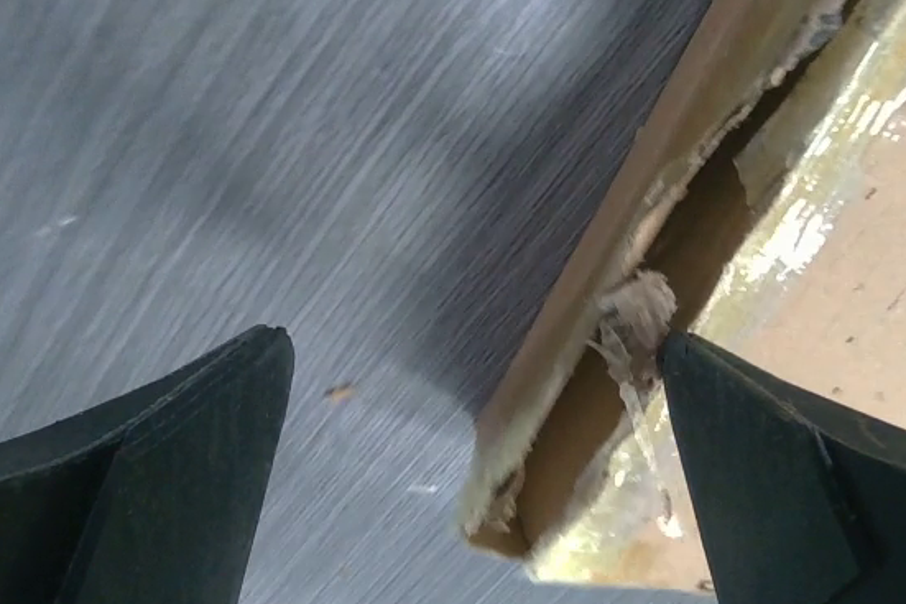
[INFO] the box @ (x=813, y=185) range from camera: 5.4 inches
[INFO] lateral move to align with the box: 2.8 inches to the right
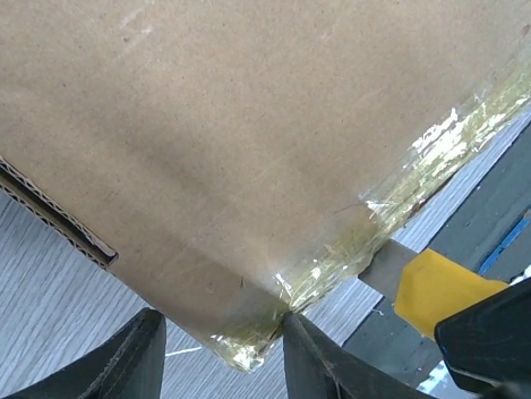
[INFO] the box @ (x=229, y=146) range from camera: 4.1 inches
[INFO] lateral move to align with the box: 0.1 inches to the right
